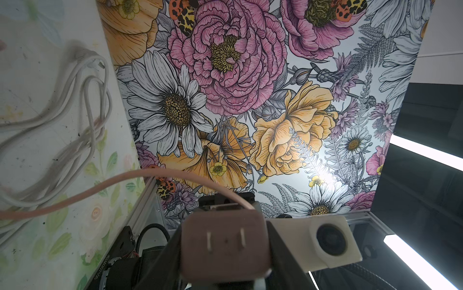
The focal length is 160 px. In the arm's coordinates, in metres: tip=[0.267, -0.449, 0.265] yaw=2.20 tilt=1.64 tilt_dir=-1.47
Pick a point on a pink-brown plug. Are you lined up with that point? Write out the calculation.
Pink-brown plug: at (225, 246)
Going straight down, the gripper lands: left of the picture
Offset right in the picture ≈ 0.007 m
Offset up in the picture ≈ -0.021 m
Picture right, in the arm's axes = (cos(yaw), sin(yaw)) = (cos(2.20), sin(2.20)) = (-0.589, 0.808)
Picture up, in the arm's axes = (-sin(yaw), cos(yaw)) = (-0.808, -0.589)
Move = offset right × picture right + offset up × picture up = 0.007 × (-0.589, 0.808) + (-0.021) × (-0.808, -0.589) = (0.013, 0.018) m
Goal = tip + move = (0.267, -0.449) + (0.013, 0.018) = (0.280, -0.431) m
Distance to move = √(0.013² + 0.018²) = 0.022 m
Lined up (within 0.02 m)? 0.022 ≥ 0.02, so no
